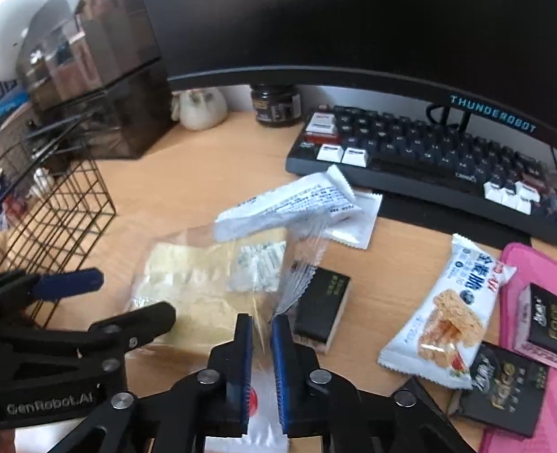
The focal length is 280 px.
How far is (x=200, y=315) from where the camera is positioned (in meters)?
0.134

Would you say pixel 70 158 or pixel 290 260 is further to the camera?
pixel 70 158

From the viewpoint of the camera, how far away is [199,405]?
0.062 metres

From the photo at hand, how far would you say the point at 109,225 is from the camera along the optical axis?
0.256 m

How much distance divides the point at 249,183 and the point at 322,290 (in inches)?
5.72

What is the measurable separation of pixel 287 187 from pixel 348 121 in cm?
12.8

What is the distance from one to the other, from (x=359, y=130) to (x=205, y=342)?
0.241 m

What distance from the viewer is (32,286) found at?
0.399ft

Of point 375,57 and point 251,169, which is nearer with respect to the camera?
point 375,57

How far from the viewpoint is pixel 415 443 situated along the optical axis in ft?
0.144

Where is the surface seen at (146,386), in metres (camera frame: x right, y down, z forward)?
(-0.085, 0.103, 0.142)

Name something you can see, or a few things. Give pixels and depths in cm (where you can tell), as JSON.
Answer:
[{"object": "black monitor", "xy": [491, 112]}, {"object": "white snack packet", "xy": [444, 307], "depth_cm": 13.5}, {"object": "black boxes", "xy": [502, 387]}]

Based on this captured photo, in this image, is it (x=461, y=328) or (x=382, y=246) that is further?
(x=382, y=246)

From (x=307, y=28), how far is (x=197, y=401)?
21.0 cm

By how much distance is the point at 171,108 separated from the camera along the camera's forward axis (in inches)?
14.42

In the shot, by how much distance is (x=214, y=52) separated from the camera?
0.189m

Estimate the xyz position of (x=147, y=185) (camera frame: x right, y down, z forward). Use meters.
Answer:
(-0.151, -0.050, 0.295)

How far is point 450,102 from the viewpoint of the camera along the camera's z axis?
15.1cm
